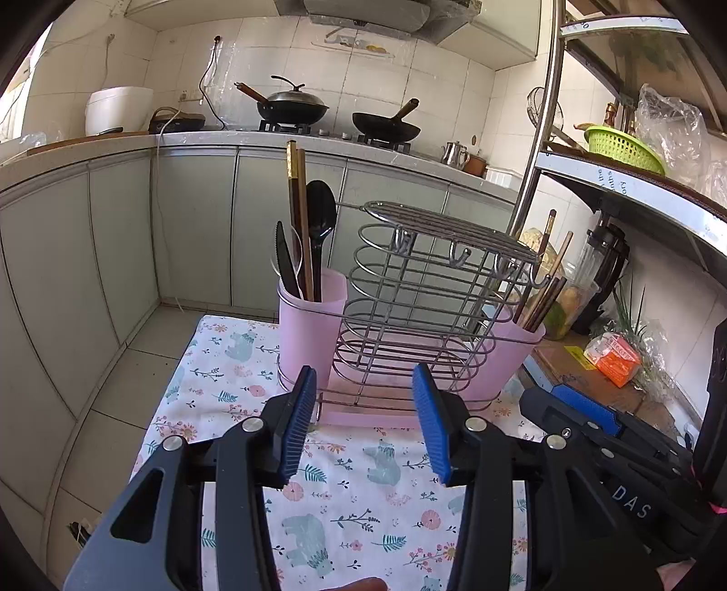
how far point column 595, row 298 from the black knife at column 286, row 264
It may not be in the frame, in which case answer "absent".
73.7 cm
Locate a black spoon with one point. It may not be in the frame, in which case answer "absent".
column 321, row 218
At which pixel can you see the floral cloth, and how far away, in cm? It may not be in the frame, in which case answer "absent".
column 364, row 478, 24.8 cm
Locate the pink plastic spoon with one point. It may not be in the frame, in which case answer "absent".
absent
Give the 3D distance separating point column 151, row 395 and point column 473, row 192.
138.7 cm
